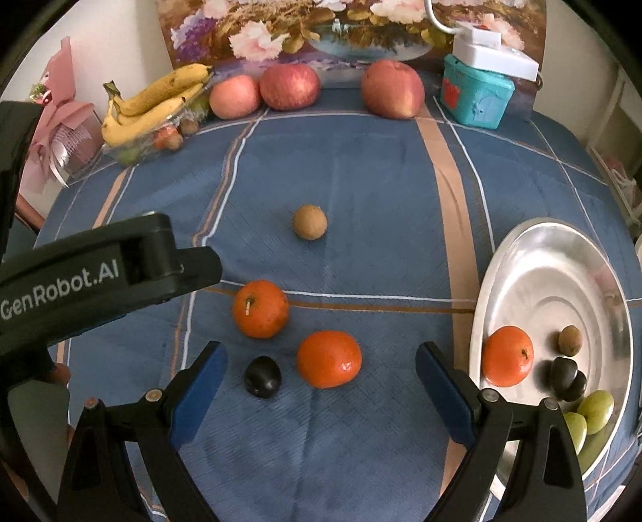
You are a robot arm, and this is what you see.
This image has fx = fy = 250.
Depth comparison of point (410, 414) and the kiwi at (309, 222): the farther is the kiwi at (309, 222).
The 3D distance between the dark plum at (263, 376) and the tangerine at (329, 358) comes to 4.4 cm.
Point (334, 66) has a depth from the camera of 26.4 cm.
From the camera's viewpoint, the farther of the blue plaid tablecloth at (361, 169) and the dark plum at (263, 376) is the blue plaid tablecloth.
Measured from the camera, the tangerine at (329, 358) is 12.9 cm away.
